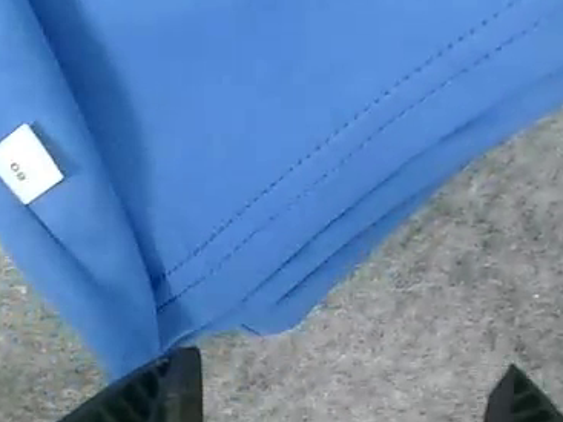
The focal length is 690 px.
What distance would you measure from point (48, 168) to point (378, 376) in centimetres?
10.9

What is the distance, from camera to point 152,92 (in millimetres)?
168

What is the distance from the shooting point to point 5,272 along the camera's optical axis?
18.5cm

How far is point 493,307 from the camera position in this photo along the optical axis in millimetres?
193

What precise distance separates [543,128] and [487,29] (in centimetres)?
2.9

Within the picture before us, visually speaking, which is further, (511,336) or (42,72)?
(511,336)

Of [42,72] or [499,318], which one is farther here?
[499,318]

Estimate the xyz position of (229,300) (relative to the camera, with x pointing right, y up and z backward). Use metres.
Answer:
(-0.014, -0.025, -0.189)

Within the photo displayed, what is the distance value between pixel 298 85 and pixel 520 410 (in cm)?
9.2

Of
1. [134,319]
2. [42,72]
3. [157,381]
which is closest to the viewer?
[157,381]

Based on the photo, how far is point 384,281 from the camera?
0.621 ft

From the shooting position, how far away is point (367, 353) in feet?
0.65

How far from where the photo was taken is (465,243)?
185 millimetres

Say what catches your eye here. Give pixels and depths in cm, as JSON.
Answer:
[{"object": "small white tag", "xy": [25, 164], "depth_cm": 17.4}]

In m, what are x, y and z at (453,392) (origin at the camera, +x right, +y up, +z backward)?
(0.050, -0.053, -0.203)

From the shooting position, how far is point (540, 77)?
16.9 cm

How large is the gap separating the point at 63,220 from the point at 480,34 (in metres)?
0.11

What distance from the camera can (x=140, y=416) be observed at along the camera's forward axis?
10.6 cm
